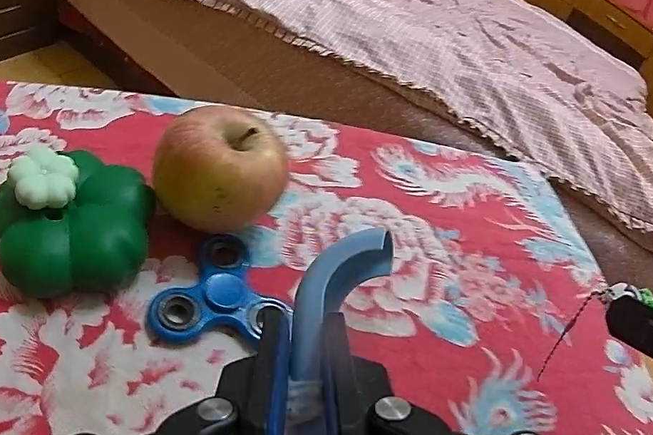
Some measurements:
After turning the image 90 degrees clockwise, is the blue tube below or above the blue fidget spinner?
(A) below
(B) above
A

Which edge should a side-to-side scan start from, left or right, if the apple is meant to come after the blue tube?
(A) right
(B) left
A

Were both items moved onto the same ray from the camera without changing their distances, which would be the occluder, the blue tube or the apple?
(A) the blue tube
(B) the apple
A

